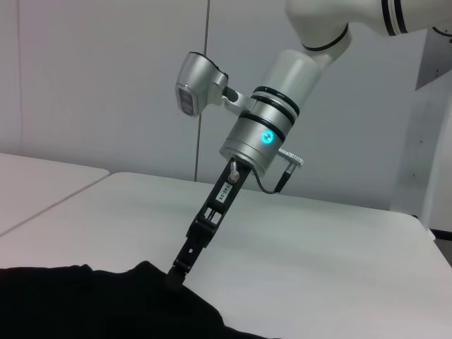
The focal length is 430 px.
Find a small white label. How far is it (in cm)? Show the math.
Location: (227, 187)
Edge pixels: (219, 200), (228, 184)
Size in the image = sqrt((228 - 219)^2 + (200 - 184)^2) = 18 px
Actual size: about 1.8 cm
Distance from the camera = focal length * actual size / size in the image = 430 * 1.8 / 18 = 43.0 cm
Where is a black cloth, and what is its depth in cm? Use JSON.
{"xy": [75, 301], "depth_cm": 40.7}
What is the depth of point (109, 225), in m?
0.60
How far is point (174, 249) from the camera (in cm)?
55.0
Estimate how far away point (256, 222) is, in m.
0.67
